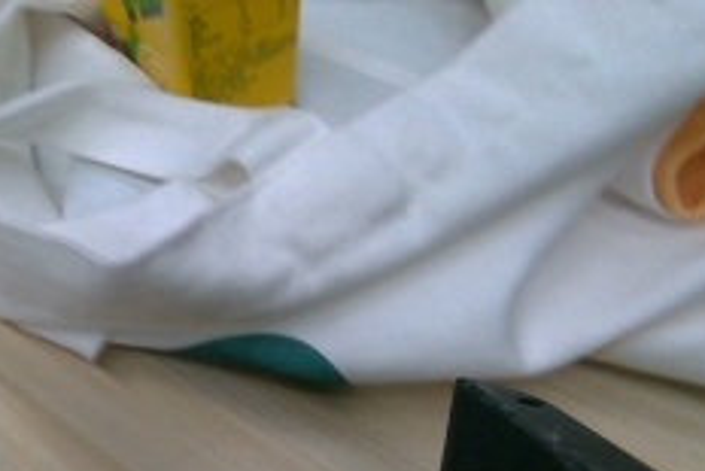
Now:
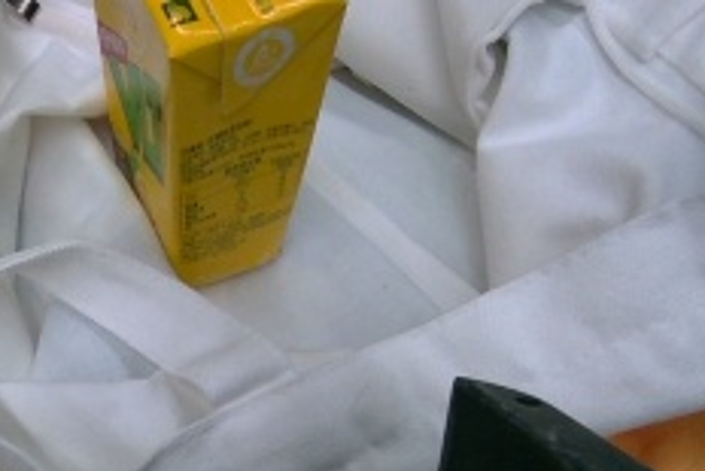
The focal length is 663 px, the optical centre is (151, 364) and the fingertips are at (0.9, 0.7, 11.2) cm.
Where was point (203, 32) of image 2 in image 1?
out of view
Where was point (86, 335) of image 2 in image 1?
[110, 184]
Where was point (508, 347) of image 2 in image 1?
[555, 44]
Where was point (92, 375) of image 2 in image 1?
[120, 202]
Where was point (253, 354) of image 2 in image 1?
[285, 122]
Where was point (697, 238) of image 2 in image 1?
out of view
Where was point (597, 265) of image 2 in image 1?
out of view
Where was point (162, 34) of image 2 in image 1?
out of view
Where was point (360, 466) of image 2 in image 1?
[421, 207]
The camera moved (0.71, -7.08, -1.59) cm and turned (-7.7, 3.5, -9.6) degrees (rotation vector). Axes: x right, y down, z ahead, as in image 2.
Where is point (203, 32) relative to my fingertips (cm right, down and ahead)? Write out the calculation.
Match in image 1: out of view, so can't triangulate
Depth ≈ 13.5 cm
Right of the camera = (x - centre x) · depth / focal length = (203 - 151) · 13.5 / 663 = 1.1 cm
Down from the camera = (y - centre y) · depth / focal length = (32 - 364) · 13.5 / 663 = -6.8 cm
From the fingertips = (right, down, depth) - fingertips = (1.1, -6.8, 13.5) - (0.9, 0.7, 11.2) = (0.2, -7.5, 2.3) cm
Would the fingertips close on that exact spot? no
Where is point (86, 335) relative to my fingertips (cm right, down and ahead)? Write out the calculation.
Match in image 1: (110, 184)
Lens distortion: small
With the camera's turn undone = (110, 184) rotated by (7.7, -3.5, 9.6) degrees = (106, 75)
Disparity in y = 75 - 335 = -260 px
Pixels from centre = 75 - 364 = -289 px
Depth = (focal length · move down - pixels from centre · move ahead) / disparity = (663 · (-7.08) - (-289) · (-1.59)) / (-260) = (-4694.04 - 459.51) / (-260) = -5153.55 / (-260) = 19.8 cm
Right of the camera = (x - centre x) · depth / focal length = (86 - 151) · 19.8 / 663 = -1.9 cm
Down from the camera = (y - centre y) · depth / focal length = (335 - 364) · 19.8 / 663 = -0.9 cm
From the fingertips = (right, down, depth) - fingertips = (-1.9, -0.9, 19.8) - (0.9, 0.7, 11.2) = (-2.8, -1.6, 8.6) cm
Would the fingertips close on that exact spot? no
